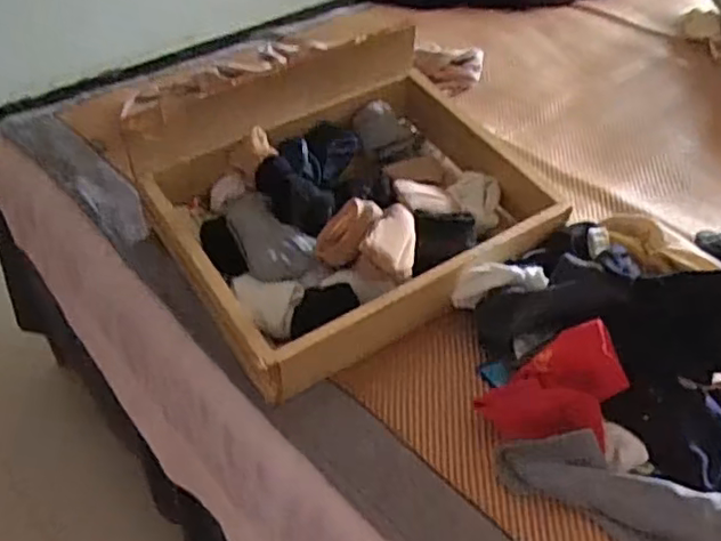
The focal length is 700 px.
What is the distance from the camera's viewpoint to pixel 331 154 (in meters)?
0.817

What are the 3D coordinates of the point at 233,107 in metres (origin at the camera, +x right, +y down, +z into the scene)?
(-0.141, -0.180, 0.776)

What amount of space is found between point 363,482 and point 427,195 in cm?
31.5

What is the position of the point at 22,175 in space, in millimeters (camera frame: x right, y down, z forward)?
(-472, -133, 978)

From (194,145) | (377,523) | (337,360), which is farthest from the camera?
(194,145)

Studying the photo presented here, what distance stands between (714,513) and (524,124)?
2.034 feet

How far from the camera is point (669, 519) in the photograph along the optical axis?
20.97 inches

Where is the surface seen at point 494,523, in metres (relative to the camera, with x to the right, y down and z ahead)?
(0.108, 0.203, 0.563)

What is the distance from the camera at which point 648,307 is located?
0.619 m

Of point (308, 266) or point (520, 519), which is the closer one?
point (520, 519)

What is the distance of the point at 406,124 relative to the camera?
89.4 centimetres

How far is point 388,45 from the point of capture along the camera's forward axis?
2.848ft

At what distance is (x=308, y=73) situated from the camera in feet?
2.669

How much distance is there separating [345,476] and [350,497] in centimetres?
1.8

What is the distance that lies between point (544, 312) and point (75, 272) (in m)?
0.607

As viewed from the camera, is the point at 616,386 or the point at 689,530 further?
the point at 616,386

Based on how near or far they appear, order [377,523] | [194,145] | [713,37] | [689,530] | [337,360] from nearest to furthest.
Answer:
[689,530], [377,523], [337,360], [194,145], [713,37]

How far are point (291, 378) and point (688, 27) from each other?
991mm

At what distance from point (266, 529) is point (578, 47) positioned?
91.7 centimetres

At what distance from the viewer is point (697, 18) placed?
1222 millimetres

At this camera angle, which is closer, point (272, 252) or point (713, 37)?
point (272, 252)

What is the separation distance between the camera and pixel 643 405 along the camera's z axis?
60.3 cm

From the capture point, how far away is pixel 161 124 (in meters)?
0.739
